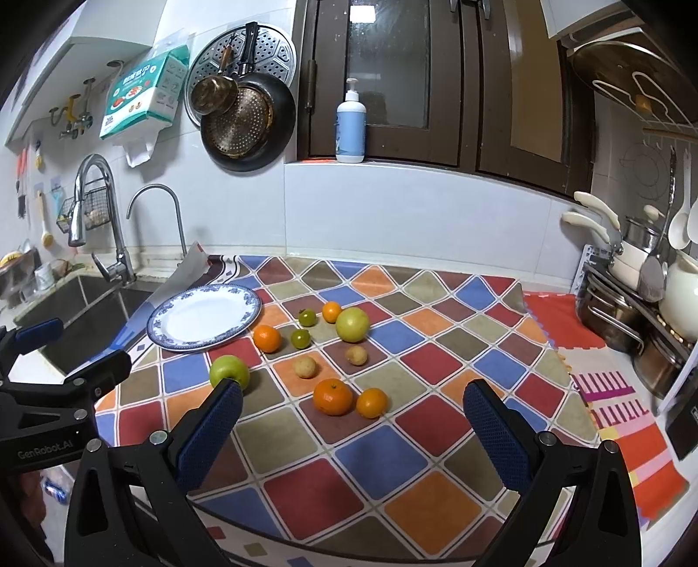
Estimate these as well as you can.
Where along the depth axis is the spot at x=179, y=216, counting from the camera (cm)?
47.5 centimeters

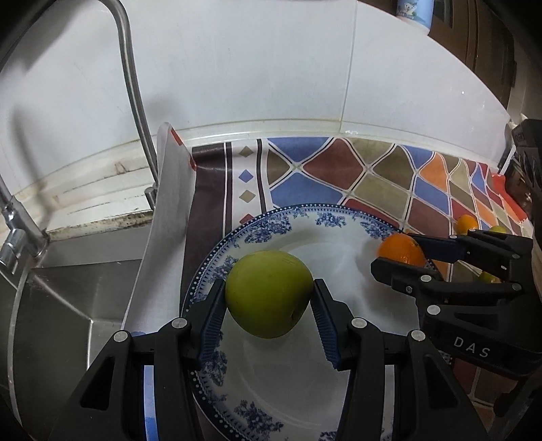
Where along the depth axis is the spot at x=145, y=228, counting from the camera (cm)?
21.7 centimeters

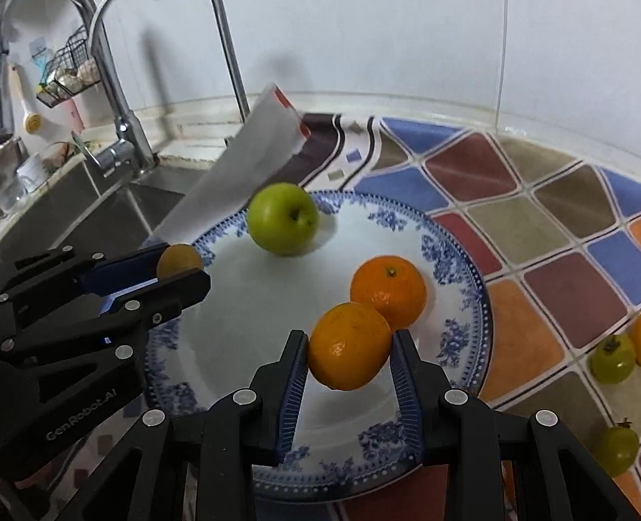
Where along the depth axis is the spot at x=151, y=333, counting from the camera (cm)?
18.0 centimeters

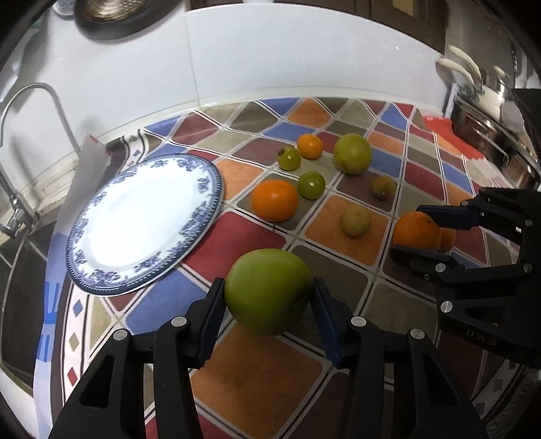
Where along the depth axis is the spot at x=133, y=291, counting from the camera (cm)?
14.8 centimeters

